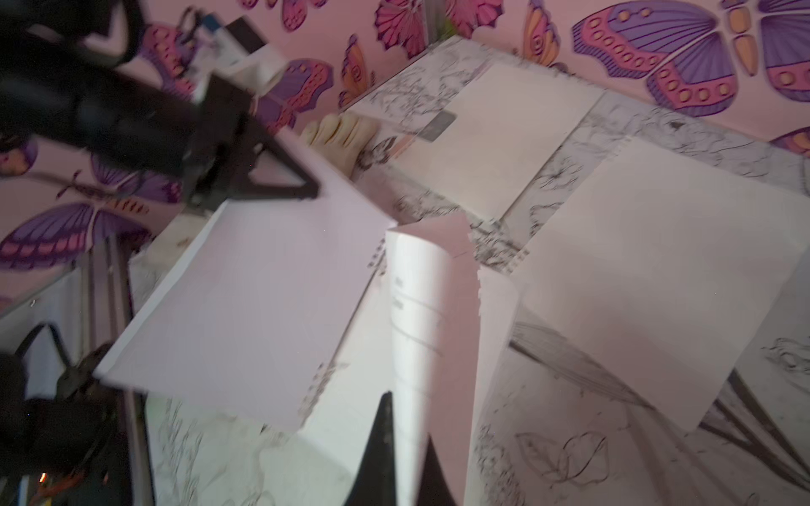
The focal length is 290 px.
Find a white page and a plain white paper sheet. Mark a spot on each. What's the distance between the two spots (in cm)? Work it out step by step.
White page: pixel (656, 267), depth ≈ 27.5 cm
Plain white paper sheet: pixel (229, 340), depth ≈ 23.2 cm
Gap across the image ≈ 39.2 cm
Depth gap = 27.5 − 23.2 = 4.3 cm
Straight-line distance = √(gap across the image² + depth gap²) = √(39.2² + 4.3²) = 39.4 cm
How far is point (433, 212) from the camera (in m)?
0.365
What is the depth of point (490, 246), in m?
0.325
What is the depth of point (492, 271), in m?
0.309
